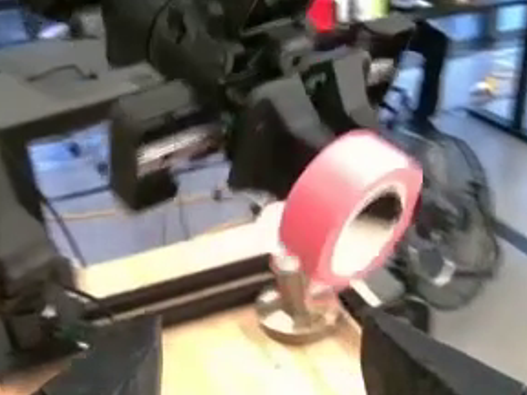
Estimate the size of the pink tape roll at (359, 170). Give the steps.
Physical size ≈ 6.2 cm
Edge pixels: (306, 271), (393, 145)
Apparent size = √((393 - 306)² + (271 - 145)²) = 153 px
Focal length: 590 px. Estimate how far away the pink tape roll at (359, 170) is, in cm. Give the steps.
Depth = focal length · physical size / apparent size = 590 · 6.2 / 153 = 23.9 cm
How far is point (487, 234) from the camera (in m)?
2.00
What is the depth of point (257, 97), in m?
0.25
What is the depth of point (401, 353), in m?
0.09
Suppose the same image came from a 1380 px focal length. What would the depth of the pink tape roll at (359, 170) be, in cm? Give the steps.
Depth = focal length · physical size / apparent size = 1380 · 6.2 / 153 = 55.9 cm
